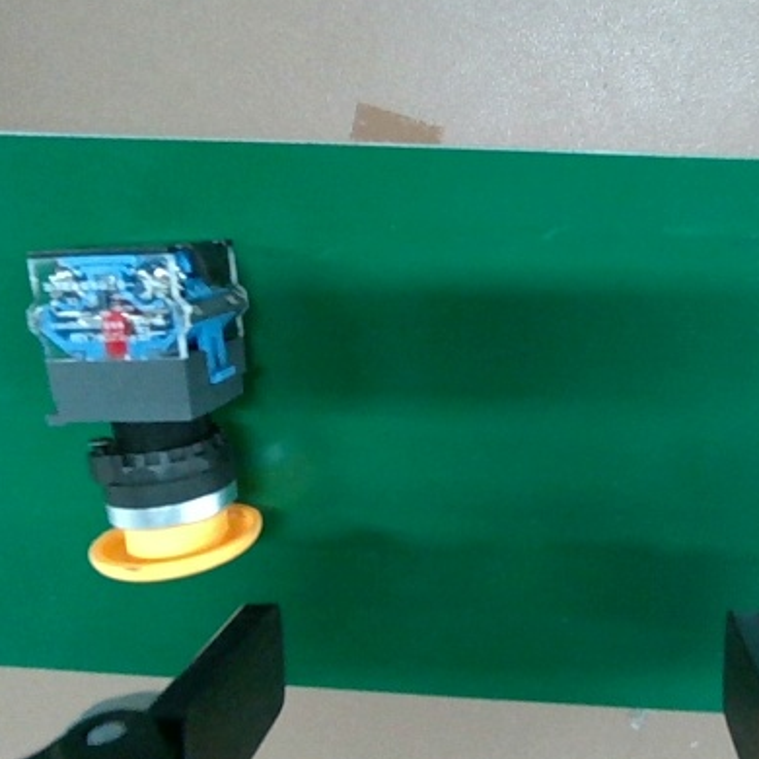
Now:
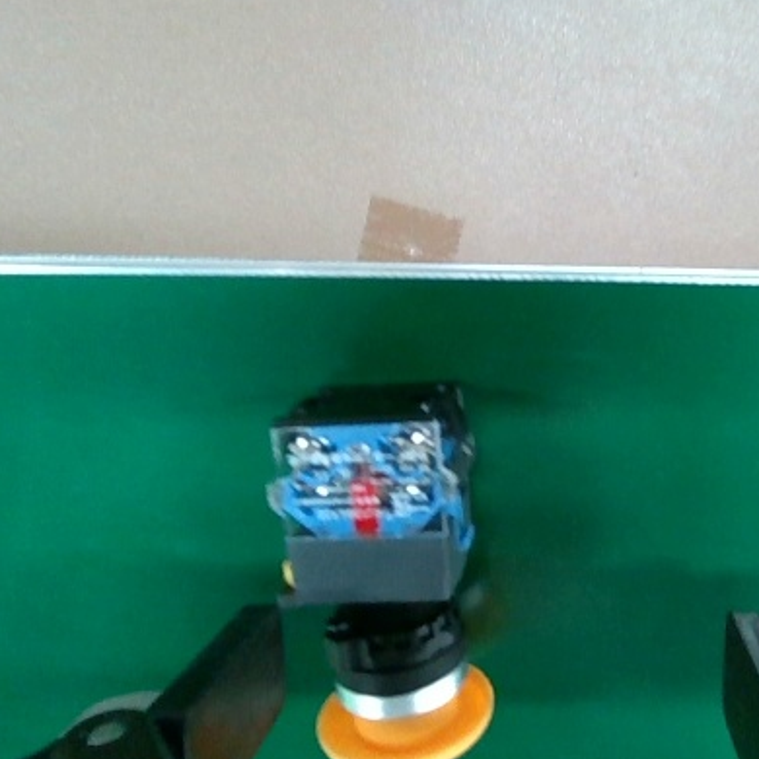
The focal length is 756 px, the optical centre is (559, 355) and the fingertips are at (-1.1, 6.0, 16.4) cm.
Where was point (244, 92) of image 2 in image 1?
[240, 1]
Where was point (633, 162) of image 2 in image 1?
[602, 74]
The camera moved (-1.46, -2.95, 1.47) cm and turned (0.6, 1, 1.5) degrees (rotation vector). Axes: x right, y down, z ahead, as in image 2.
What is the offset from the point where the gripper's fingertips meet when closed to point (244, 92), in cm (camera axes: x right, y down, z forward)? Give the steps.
Match in image 1: (240, 1)
Lens distortion: small
With the camera's turn undone = (240, 1) rotated by (-0.6, -1, -1.5) degrees = (217, 17)
Parallax in y = 17 - 92 = -75 px
Pixels from centre = 17 - 355 = -338 px
Depth = (focal length * move down - pixels from centre * move ahead) / parallax = (756 * (-2.95) - (-338) * 1.47) / (-75) = (-2230.2 - (-496.86)) / (-75) = -1733.34 / (-75) = 23.1 cm
Right of the camera = (x - centre x) * depth / focal length = (244 - 559) * 23.1 / 756 = -9.6 cm
Down from the camera = (y - centre y) * depth / focal length = (92 - 355) * 23.1 / 756 = -8.0 cm
From the fingertips = (right, down, depth) - fingertips = (-9.6, -8.0, 23.1) - (-1.1, 6.0, 16.4) = (-8.5, -14.0, 6.7) cm
Is that point where the fingertips would close? no
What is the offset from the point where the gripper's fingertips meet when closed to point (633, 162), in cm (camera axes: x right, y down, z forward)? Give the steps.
Match in image 1: (602, 74)
Lens distortion: small
With the camera's turn undone = (602, 74) rotated by (-0.6, -1, -1.5) degrees = (581, 82)
Parallax in y = 82 - 162 = -80 px
Pixels from centre = 82 - 355 = -273 px
Depth = (focal length * move down - pixels from centre * move ahead) / parallax = (756 * (-2.95) - (-273) * 1.47) / (-80) = (-2230.2 - (-401.31)) / (-80) = -1828.89 / (-80) = 22.9 cm
Right of the camera = (x - centre x) * depth / focal length = (633 - 559) * 22.9 / 756 = 2.2 cm
Down from the camera = (y - centre y) * depth / focal length = (162 - 355) * 22.9 / 756 = -5.8 cm
From the fingertips = (right, down, depth) - fingertips = (2.2, -5.8, 22.9) - (-1.1, 6.0, 16.4) = (3.3, -11.8, 6.5) cm
Is that point where the fingertips would close? no
